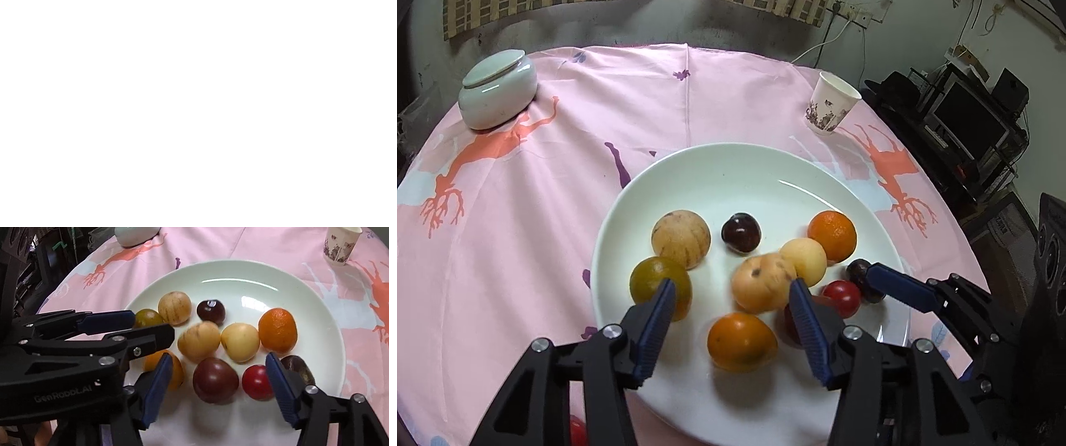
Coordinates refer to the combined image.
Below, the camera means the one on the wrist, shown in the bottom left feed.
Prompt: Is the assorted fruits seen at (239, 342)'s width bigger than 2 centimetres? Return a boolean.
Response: True

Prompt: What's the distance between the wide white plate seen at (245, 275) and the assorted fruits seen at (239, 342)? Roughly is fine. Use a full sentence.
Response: In the real scene, the wide white plate seen at (245, 275) and the assorted fruits seen at (239, 342) are separated by 12 centimetres, point to point.

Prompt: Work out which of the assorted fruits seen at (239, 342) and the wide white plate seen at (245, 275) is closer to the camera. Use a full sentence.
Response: The assorted fruits seen at (239, 342) and the wide white plate seen at (245, 275) differ in depth, and the closer of them is the assorted fruits.

